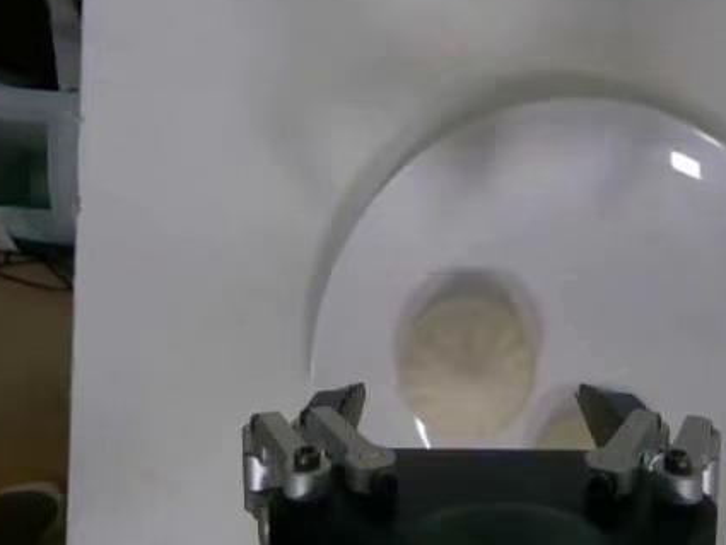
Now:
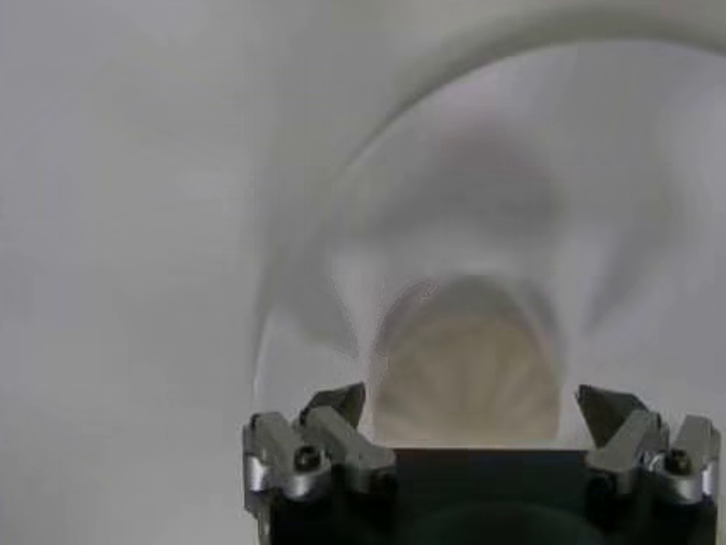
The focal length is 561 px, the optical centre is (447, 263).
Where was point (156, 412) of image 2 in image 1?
[229, 372]
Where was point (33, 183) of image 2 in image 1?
[141, 196]
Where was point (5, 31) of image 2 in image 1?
[126, 82]
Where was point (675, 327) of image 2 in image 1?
[626, 314]
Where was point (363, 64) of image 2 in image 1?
[392, 110]
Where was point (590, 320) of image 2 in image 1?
[561, 307]
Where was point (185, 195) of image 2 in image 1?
[256, 207]
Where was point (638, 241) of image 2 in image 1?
[598, 248]
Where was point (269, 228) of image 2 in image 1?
[318, 233]
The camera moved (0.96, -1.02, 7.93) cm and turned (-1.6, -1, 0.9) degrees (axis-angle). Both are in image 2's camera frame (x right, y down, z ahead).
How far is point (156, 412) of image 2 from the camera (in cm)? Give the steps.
In image 1: (229, 372)
Lens distortion: small
Corrected for the turn = (229, 372) rotated by (1.6, 1, -0.9) degrees = (243, 358)
Disparity in x = 243 - 156 = 87 px
Pixels from centre = 243 - 447 = -204 px
Depth = (focal length * move right - pixels from centre * move ahead) / disparity = (561 * 0.96 - (-204) * 7.93) / 87 = (538.56 - (-1617.72)) / 87 = 2156.28 / 87 = 24.8 cm
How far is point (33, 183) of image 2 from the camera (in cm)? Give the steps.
In image 1: (141, 196)
Lens distortion: small
Corrected for the turn = (141, 196) rotated by (1.6, 1, -0.9) degrees = (151, 185)
Disparity in x = 151 - 33 = 118 px
Pixels from centre = 151 - 447 = -296 px
Depth = (focal length * move right - pixels from centre * move ahead) / disparity = (561 * 0.96 - (-296) * 7.93) / 118 = (538.56 - (-2347.28)) / 118 = 2885.84 / 118 = 24.5 cm
